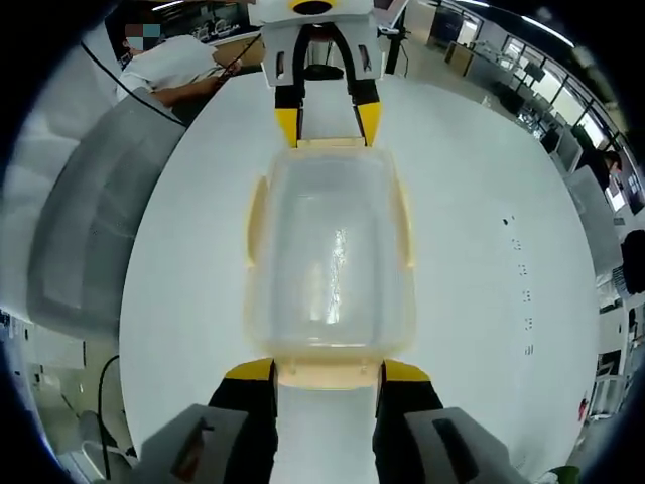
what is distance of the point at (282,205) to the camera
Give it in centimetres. It's about 21.8 centimetres away.
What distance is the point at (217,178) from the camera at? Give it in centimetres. 26.3 centimetres from the camera.
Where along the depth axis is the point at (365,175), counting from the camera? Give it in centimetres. Approximately 22.5 centimetres.
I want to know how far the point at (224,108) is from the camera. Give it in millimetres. About 335 millimetres from the camera.
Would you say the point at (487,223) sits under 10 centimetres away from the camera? no
